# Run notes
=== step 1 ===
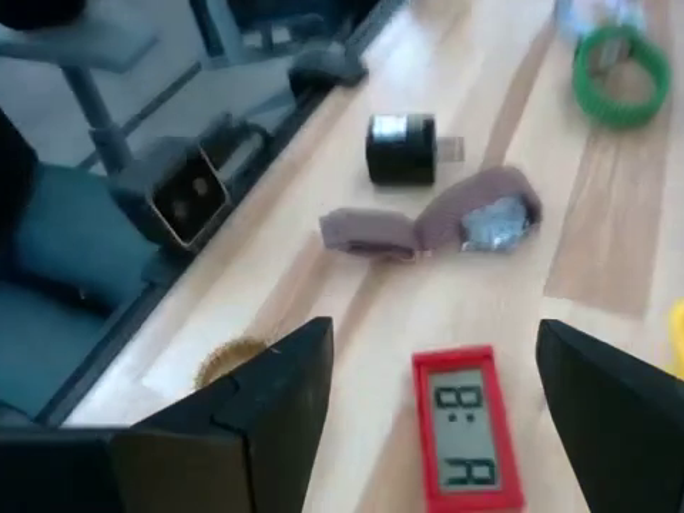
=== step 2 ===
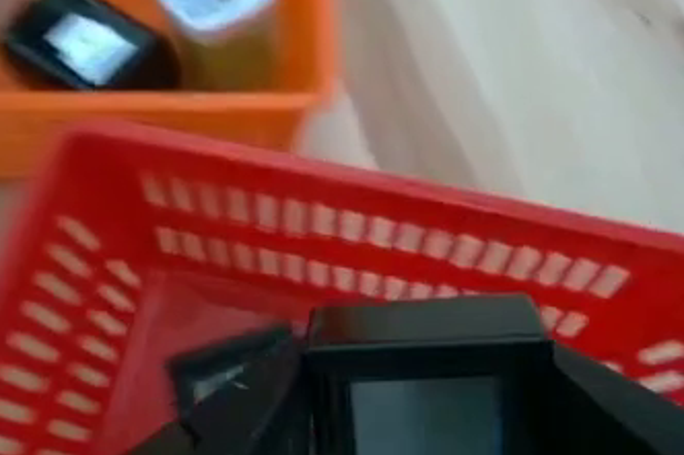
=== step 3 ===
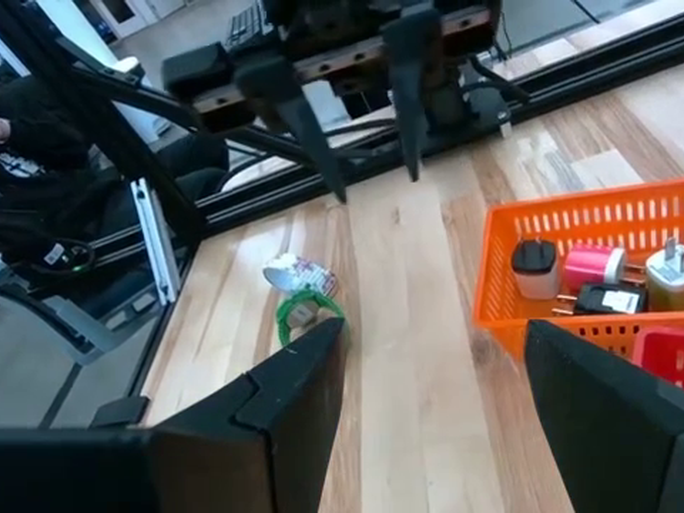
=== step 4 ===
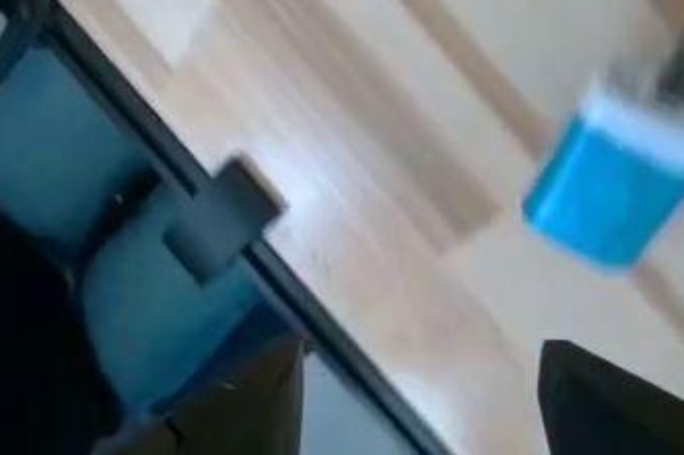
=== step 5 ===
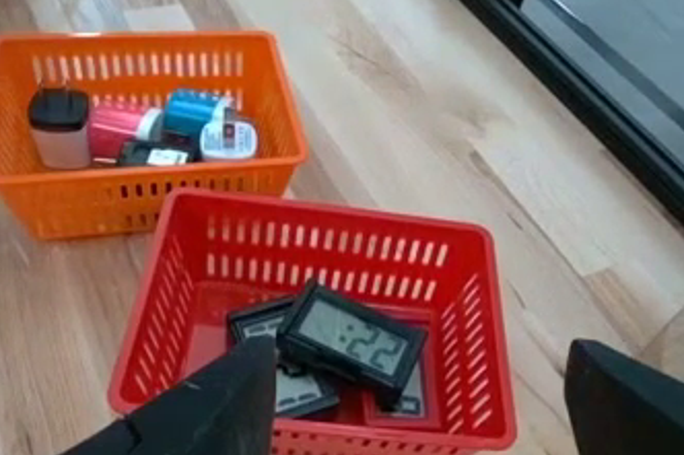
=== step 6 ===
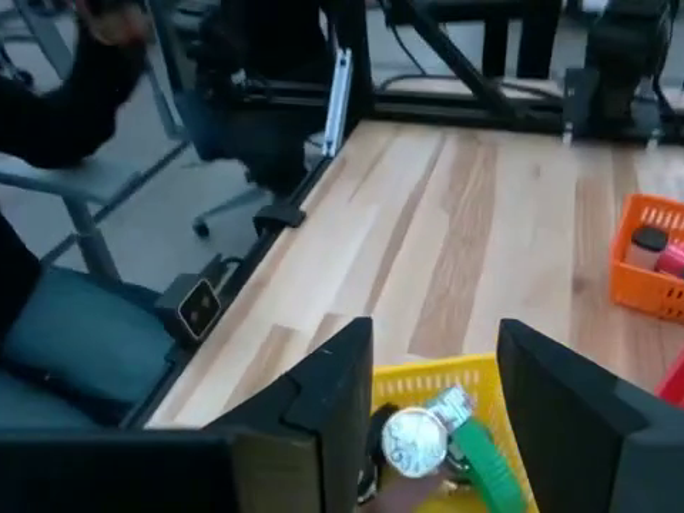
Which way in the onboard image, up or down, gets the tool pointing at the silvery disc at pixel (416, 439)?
Down
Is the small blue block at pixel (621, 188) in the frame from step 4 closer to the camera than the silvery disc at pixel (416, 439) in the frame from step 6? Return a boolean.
True
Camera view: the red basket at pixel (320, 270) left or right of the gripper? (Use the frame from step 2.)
Left
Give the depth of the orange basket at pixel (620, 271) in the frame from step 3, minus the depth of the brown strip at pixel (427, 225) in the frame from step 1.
2.5 inches
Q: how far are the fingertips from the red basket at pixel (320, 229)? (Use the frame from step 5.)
8.5 inches
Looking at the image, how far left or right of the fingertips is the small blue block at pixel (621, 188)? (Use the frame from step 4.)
Right 1.6 inches
